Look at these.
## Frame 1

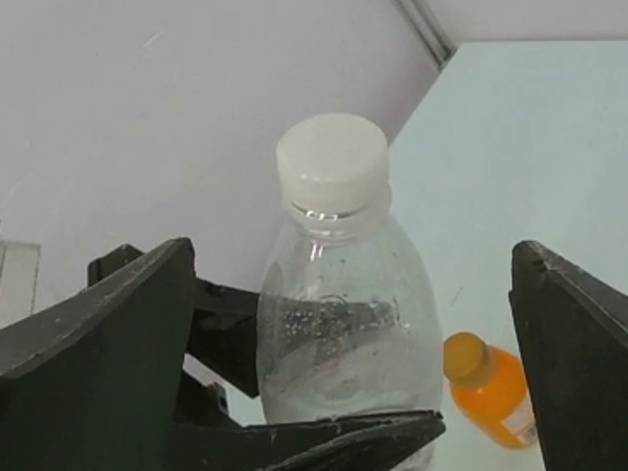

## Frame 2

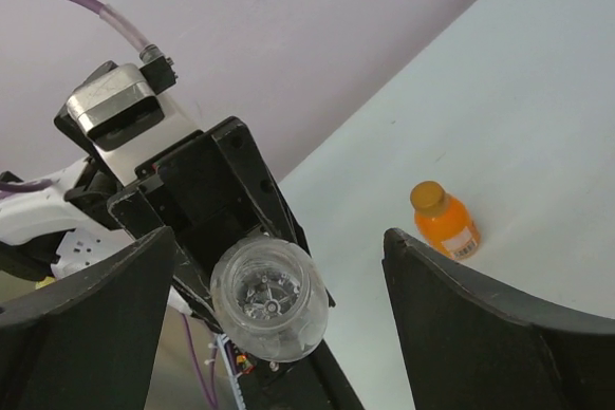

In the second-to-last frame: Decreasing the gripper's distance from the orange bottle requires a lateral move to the right.
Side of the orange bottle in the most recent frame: right.
